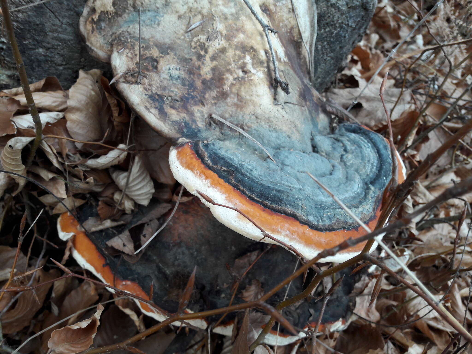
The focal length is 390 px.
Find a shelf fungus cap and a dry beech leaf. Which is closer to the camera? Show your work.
Shelf fungus cap: pixel (291, 188), depth ≈ 31.0 cm
Dry beech leaf: pixel (86, 107), depth ≈ 40.4 cm
Compare the depths: 31.0 < 40.4
Answer: shelf fungus cap
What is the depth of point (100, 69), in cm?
42.6
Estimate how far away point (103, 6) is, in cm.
36.5
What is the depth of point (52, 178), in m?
0.394
